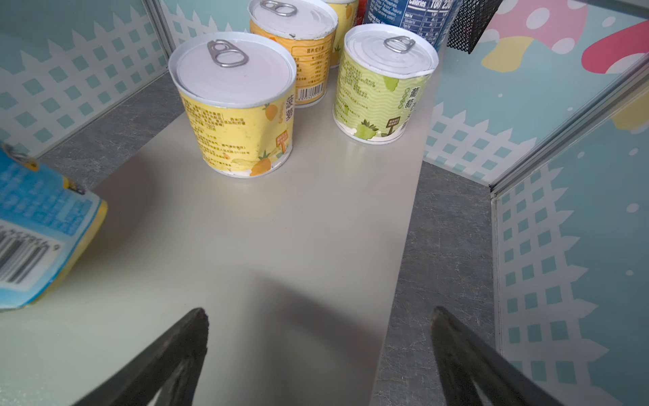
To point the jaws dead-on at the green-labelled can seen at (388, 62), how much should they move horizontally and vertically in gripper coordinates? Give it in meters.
right 0.055 meters / up 0.093 meters

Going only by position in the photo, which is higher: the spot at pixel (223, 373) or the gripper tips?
the gripper tips

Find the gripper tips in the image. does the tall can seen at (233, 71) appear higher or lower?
higher

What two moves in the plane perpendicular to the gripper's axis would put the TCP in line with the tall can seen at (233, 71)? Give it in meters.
left 0.051 meters / up 0.088 meters

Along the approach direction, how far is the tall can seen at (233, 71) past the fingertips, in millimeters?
97 millimeters

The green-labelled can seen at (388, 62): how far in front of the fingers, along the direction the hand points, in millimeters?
132 millimeters

